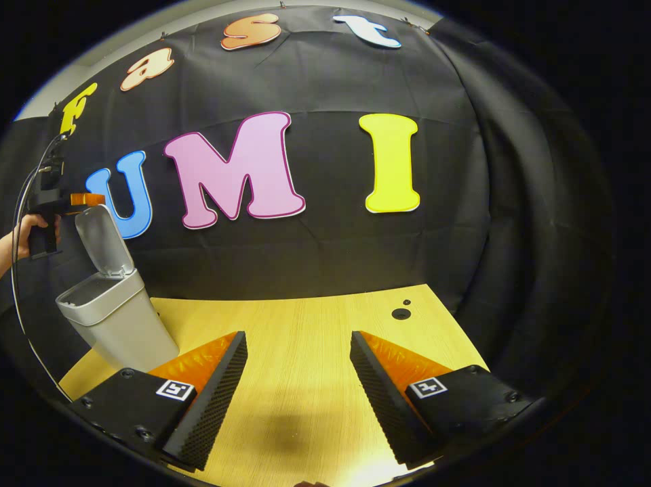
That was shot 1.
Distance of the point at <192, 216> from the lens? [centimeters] 53.4
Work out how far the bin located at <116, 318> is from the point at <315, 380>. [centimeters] 45.2
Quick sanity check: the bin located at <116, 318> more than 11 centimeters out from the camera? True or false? True
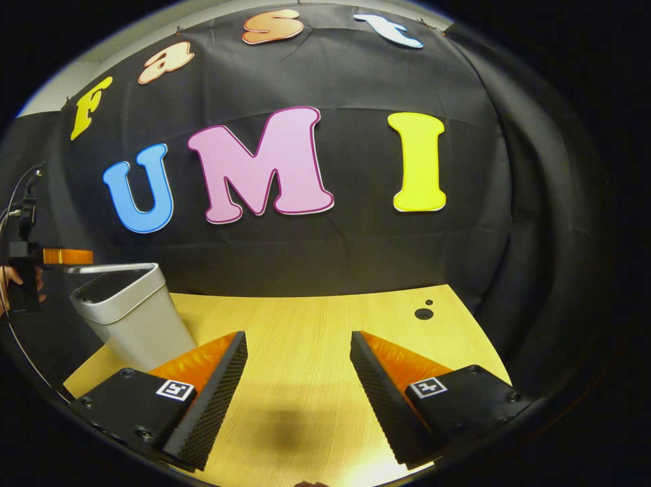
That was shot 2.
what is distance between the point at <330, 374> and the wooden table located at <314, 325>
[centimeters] 19.5
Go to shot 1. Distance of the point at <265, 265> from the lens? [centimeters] 63.2
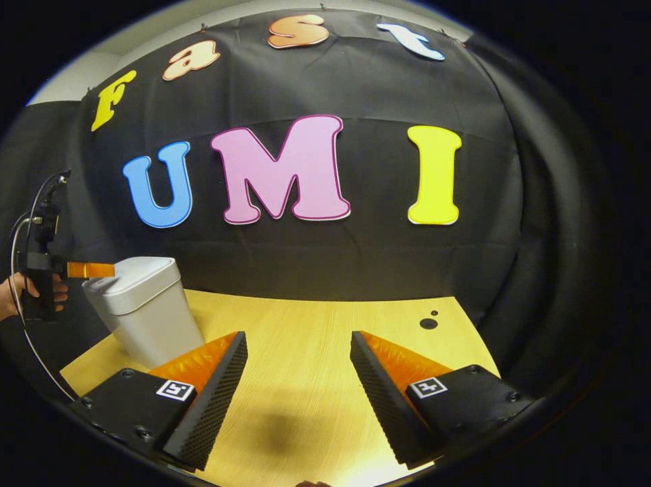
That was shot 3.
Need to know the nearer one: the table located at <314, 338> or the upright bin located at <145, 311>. upright bin
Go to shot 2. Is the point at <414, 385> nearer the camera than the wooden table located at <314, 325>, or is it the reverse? point at <414, 385>
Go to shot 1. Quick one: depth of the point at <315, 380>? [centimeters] 37.5
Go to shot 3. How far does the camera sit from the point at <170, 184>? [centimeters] 54.9
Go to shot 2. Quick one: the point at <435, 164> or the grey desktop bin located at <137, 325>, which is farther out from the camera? point at <435, 164>
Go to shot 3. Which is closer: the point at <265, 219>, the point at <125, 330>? point at <125, 330>
